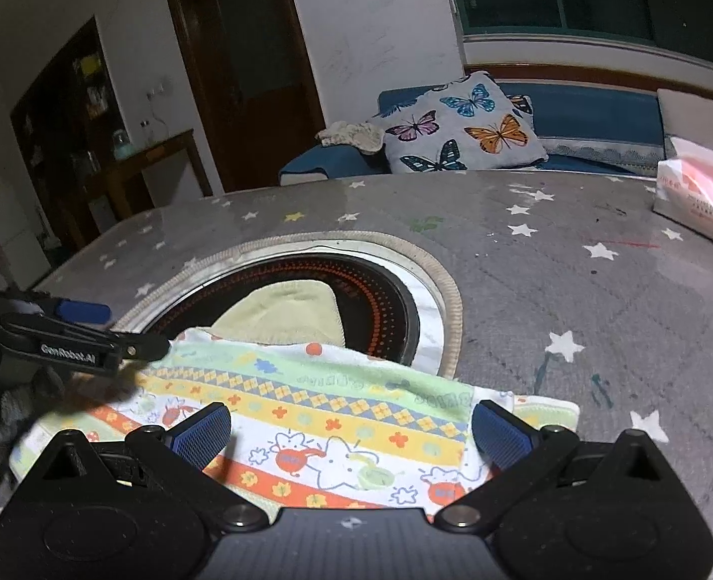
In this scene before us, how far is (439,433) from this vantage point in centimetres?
13.8

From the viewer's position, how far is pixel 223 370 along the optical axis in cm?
19.8

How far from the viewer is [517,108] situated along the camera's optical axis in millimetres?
1345

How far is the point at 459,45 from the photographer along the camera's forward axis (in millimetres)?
1551

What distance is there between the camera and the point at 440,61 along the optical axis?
61.37 inches

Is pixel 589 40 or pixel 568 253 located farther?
pixel 589 40

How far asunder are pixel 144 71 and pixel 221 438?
2897mm

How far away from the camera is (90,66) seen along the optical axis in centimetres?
212.5

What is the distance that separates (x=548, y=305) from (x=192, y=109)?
8.408 feet

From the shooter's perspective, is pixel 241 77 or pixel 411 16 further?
pixel 241 77

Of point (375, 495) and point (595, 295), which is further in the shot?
point (595, 295)

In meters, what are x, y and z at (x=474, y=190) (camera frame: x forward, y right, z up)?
(0.393, 0.131, 0.112)

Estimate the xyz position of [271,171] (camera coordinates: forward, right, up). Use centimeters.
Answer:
(234.2, -55.2, 78.5)

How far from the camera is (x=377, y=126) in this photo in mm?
1476

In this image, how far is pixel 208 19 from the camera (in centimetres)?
184.5

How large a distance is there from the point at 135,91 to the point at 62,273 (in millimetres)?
2413

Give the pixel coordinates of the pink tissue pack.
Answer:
(703, 199)

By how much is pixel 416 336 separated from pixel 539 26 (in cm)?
252.0
